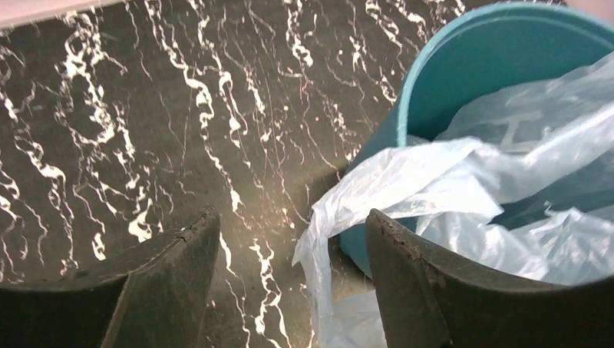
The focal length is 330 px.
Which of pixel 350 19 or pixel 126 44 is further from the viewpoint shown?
pixel 350 19

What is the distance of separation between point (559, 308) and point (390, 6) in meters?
0.626

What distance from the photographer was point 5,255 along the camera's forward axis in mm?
384

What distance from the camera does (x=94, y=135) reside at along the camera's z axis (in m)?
0.438

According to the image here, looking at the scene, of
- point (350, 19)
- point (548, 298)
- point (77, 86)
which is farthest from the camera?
point (350, 19)

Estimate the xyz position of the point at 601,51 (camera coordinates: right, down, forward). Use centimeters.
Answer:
(23.1, -9.6, 26.5)

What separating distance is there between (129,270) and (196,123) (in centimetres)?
41.8

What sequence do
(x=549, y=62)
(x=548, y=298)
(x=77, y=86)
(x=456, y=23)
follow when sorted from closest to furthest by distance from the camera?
1. (x=548, y=298)
2. (x=456, y=23)
3. (x=549, y=62)
4. (x=77, y=86)

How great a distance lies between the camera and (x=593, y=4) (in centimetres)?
63.6

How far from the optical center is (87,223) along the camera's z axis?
40.8 centimetres

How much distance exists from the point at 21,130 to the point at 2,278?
18.9 centimetres

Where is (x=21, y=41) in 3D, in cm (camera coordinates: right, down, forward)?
(-40.8, -18.9, 45.4)

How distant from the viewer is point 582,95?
10.32 inches

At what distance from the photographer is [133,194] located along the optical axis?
427mm

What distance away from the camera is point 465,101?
356mm

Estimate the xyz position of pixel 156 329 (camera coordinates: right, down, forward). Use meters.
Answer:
(-0.038, 0.040, 0.082)

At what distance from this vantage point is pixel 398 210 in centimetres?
16.2

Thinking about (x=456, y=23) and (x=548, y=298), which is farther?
(x=456, y=23)

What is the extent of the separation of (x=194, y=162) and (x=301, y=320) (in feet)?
0.829

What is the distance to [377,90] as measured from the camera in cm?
52.9

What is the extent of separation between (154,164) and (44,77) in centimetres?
20.1

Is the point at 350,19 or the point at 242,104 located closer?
the point at 242,104

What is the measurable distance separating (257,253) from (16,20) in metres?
0.482
